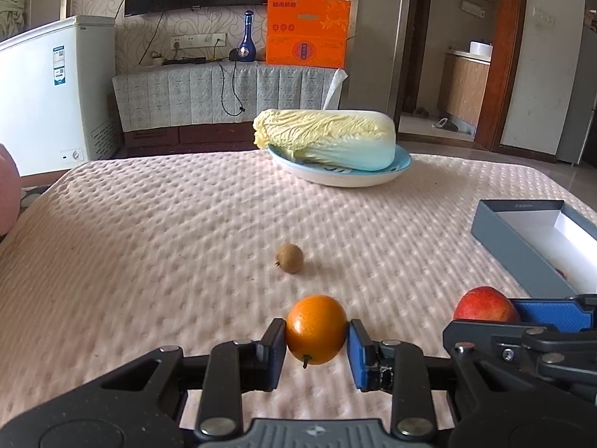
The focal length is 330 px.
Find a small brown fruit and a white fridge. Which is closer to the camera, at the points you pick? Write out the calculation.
Small brown fruit: pixel (289, 258), depth ~ 26.6 cm
White fridge: pixel (56, 108), depth ~ 114.4 cm
Depths: 26.6 < 114.4
Closer: small brown fruit
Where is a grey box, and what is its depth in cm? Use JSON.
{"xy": [532, 224], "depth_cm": 36.9}
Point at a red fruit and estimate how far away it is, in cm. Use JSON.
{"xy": [483, 302], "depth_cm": 14.1}
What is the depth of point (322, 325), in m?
0.144
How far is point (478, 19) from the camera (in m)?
2.736
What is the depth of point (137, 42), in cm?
154.8
